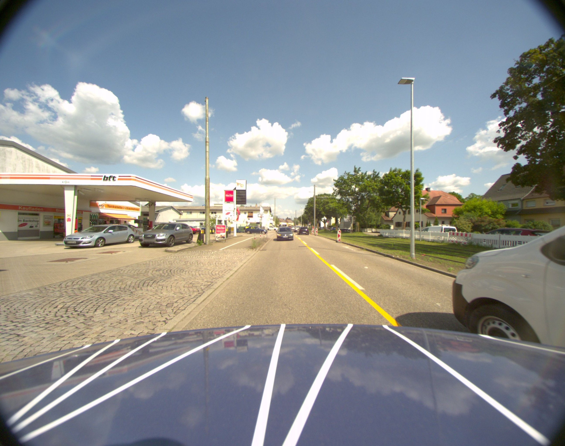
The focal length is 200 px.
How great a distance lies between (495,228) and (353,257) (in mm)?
26931

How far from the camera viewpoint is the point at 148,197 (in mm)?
19345

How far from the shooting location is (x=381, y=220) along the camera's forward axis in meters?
59.7

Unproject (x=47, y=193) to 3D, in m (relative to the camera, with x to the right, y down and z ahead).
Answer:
(-20.43, -2.79, 17.17)

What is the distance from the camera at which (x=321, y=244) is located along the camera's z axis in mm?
18309

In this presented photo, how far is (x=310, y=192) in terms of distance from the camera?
135 ft

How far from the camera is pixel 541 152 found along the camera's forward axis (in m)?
12.3

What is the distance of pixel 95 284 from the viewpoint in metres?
5.49

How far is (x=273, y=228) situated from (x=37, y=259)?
57.8 metres

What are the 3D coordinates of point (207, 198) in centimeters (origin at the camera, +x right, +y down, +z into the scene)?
(-556, -192, 1443)

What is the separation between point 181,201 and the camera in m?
22.2

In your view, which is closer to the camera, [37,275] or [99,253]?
[37,275]

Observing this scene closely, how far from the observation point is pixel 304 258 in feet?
34.6

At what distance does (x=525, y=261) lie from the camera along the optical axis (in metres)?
10.4

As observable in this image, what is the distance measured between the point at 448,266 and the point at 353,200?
3465cm

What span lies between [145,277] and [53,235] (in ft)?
73.5

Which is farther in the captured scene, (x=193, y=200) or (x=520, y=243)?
(x=193, y=200)

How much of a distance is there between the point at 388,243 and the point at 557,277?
1362cm

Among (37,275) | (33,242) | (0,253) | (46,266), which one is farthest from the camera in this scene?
(33,242)

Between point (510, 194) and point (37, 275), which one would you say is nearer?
point (37, 275)

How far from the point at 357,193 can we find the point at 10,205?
46.0 metres

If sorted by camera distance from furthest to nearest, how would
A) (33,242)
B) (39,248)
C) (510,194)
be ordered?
(510,194) → (33,242) → (39,248)

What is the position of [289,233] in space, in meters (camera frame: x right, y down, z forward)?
(0.63, 0.92, 21.76)
